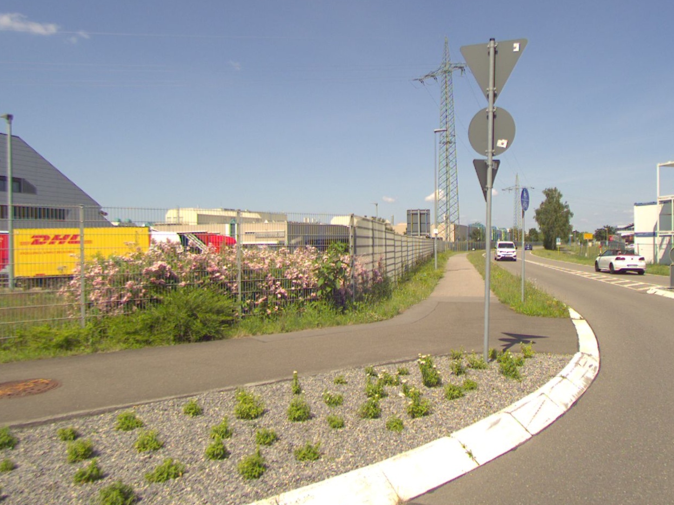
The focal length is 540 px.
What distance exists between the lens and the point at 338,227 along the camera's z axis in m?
10.8

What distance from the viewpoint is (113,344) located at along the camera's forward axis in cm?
792

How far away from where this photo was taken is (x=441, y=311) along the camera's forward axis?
38.7 feet

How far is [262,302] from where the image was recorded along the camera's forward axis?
998cm

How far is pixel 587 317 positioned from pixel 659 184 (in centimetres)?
3941

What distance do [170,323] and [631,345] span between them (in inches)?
275

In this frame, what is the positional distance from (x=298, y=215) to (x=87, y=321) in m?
3.99

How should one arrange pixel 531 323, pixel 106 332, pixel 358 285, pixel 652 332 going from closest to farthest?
pixel 106 332, pixel 652 332, pixel 531 323, pixel 358 285

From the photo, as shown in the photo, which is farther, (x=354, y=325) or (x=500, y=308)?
(x=500, y=308)

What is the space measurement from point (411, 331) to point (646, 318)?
5.48 m

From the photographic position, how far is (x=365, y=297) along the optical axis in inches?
472

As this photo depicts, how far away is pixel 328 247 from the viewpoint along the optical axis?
35.7ft

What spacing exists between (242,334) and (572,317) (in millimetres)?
6881

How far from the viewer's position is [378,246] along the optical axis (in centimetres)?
1450

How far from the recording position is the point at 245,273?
394 inches

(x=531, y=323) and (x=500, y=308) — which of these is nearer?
(x=531, y=323)

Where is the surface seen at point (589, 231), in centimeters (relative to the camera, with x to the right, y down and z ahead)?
(2729, -220, 5654)

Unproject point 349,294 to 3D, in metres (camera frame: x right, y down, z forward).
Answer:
(0.26, 0.84, 11.07)

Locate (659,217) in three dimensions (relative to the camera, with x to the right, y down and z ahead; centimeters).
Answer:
(2871, -302, 4628)

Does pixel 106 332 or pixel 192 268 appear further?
pixel 192 268

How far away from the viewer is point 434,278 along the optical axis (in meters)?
23.1

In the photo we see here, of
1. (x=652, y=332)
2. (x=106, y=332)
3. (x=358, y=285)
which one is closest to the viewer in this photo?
(x=106, y=332)

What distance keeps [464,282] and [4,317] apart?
17813mm
